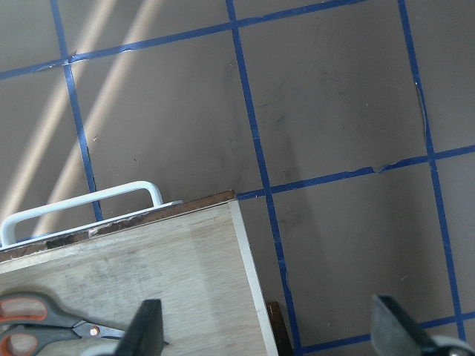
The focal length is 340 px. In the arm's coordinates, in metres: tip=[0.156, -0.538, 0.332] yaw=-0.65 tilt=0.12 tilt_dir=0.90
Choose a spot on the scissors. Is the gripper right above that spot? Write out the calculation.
Scissors: at (38, 322)
Going straight down, the gripper lands at: (249, 224)
Offset right in the picture ≈ -0.230 m
Offset up in the picture ≈ -0.086 m
Picture right, in the arm's axes = (cos(yaw), sin(yaw)) = (cos(-0.65), sin(-0.65)) = (0.796, -0.605)
Picture up, in the arm's axes = (-sin(yaw), cos(yaw)) = (0.605, 0.796)
Move = offset right × picture right + offset up × picture up = -0.230 × (0.796, -0.605) + (-0.086) × (0.605, 0.796) = (-0.235, 0.071) m
Target = tip + move = (0.156, -0.538) + (-0.235, 0.071) = (-0.079, -0.467) m
Length of the move = √((-0.235)² + 0.071²) = 0.245 m
Lined up (within 0.02 m)? 0.245 ≥ 0.02, so no
